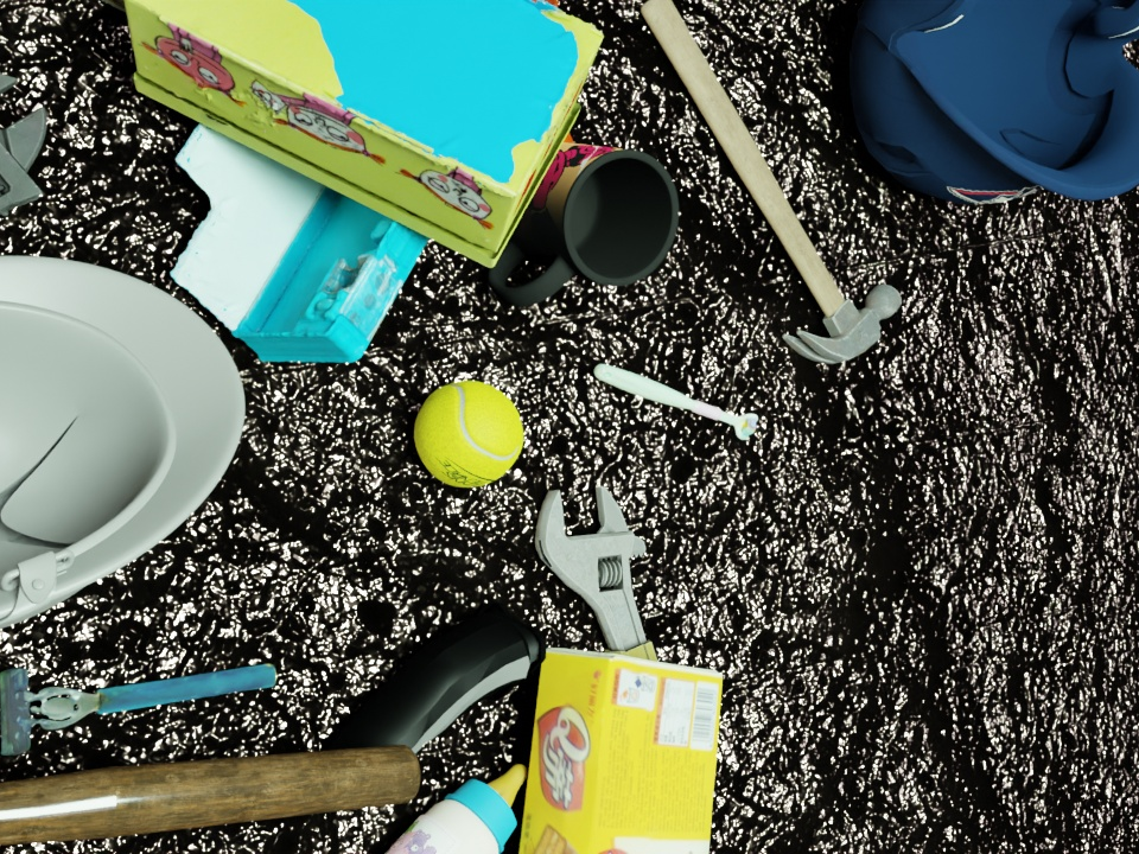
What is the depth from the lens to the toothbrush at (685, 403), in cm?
79.5
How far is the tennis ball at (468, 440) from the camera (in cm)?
66.7
